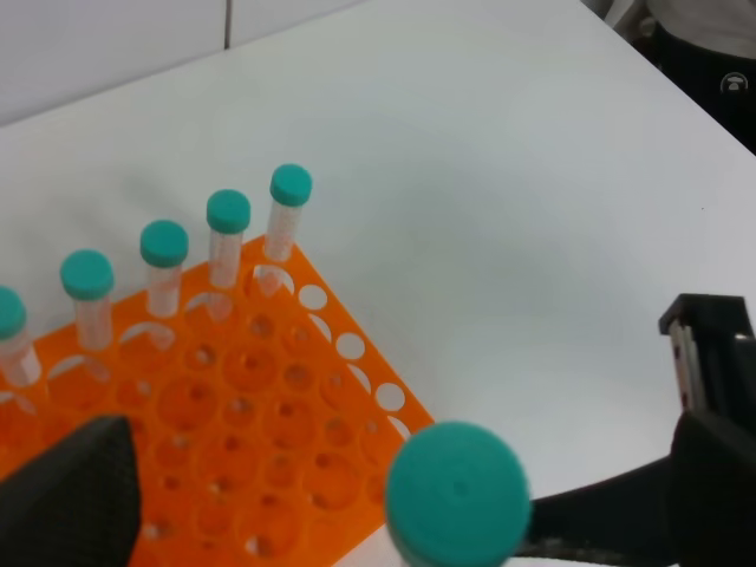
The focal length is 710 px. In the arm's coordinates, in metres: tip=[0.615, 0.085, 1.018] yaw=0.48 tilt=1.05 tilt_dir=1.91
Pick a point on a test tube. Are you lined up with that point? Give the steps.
Test tube: at (14, 315)
Spot straight below the gripper: below the image
Offset right in the image ≈ -0.106 m
Offset up in the image ≈ 0.095 m
Image right, in the arm's axes = (cos(yaw), sin(yaw)) = (cos(0.48), sin(0.48)) = (0.887, 0.462)
Image up, in the arm's axes = (-sin(yaw), cos(yaw)) = (-0.462, 0.887)
Move = offset right * image right + offset up * image up = -0.106 * (0.887, 0.462) + 0.095 * (-0.462, 0.887) = (-0.138, 0.035) m
Goal = tip + move = (0.615, 0.085) + (-0.138, 0.035) = (0.477, 0.120) m
Distance to move = sqrt((-0.138)^2 + 0.035^2) = 0.142 m
Lined up (within 0.02 m)? 0.142 >= 0.02, so no
